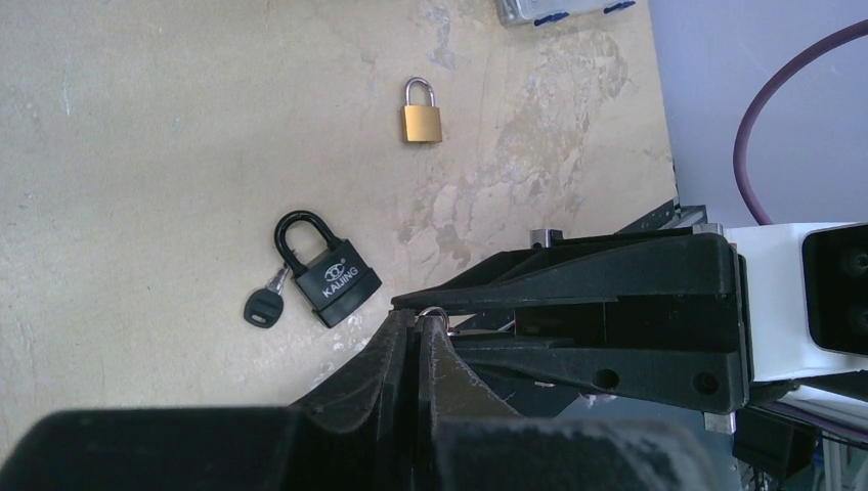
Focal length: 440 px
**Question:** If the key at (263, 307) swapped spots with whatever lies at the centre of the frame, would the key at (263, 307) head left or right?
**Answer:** right

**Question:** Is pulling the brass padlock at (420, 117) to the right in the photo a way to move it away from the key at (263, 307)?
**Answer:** yes

